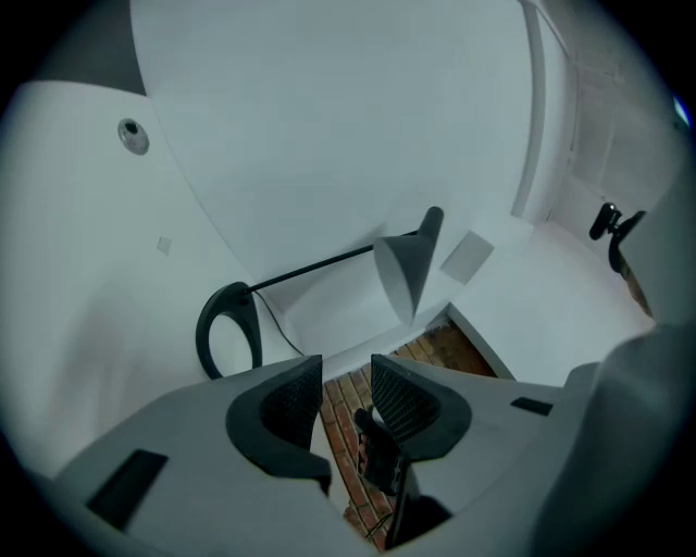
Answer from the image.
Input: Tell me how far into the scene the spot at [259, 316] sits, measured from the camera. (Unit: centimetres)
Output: 34.1 centimetres
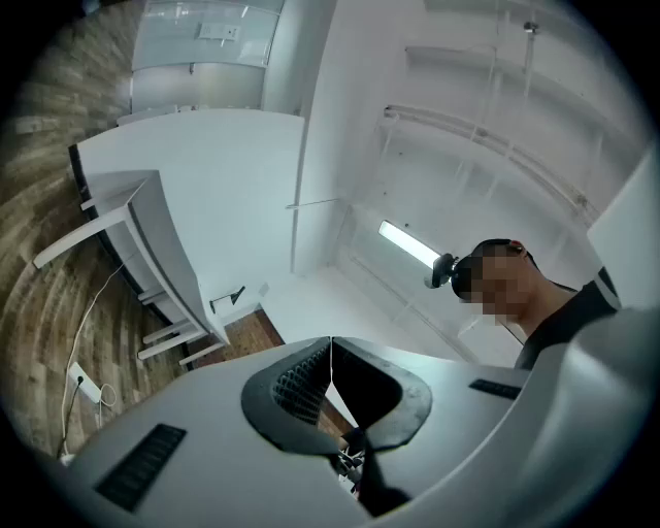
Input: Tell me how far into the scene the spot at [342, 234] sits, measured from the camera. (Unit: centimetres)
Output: 268.4 centimetres
